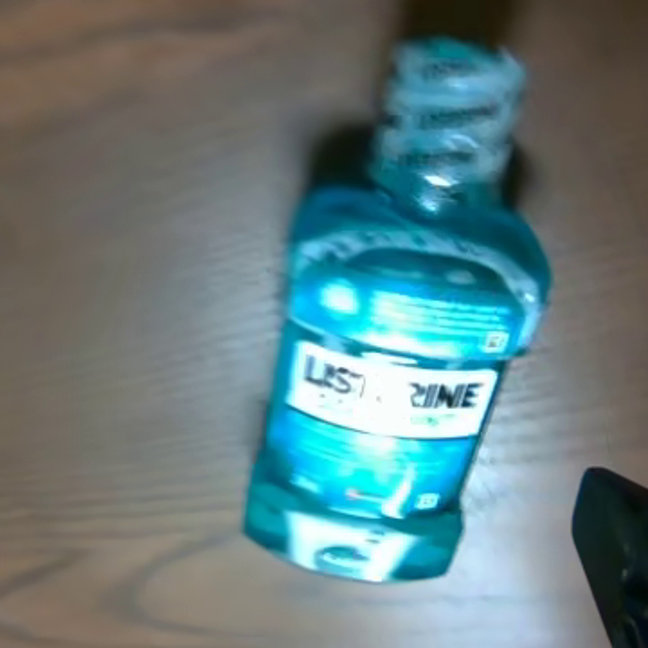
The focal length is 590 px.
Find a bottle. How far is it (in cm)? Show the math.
Pixel: (416, 269)
Edges: (288, 287), (534, 336)
Apparent size = √((534 - 288)² + (336 - 287)²) = 251 px
Actual size ≈ 6.6 cm
Depth = focal length · actual size / apparent size = 590 · 6.6 / 251 = 15.5 cm
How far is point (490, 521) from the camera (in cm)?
23.2
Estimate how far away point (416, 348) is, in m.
0.15
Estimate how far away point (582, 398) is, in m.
0.20
